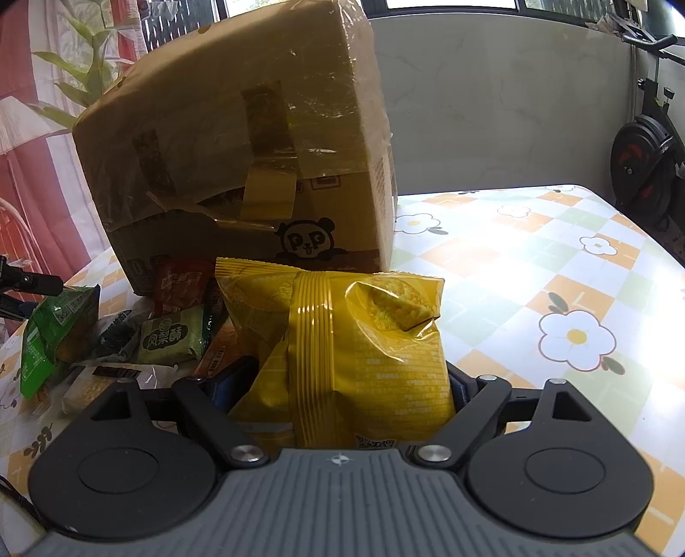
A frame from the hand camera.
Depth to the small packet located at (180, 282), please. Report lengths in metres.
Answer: 0.249 m
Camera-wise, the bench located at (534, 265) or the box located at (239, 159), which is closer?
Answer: the box
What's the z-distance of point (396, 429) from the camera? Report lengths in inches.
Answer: 3.5 in
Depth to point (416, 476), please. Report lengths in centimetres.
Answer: 5.0 cm
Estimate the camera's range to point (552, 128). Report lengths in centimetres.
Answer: 112.6 cm
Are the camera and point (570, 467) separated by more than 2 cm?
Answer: yes
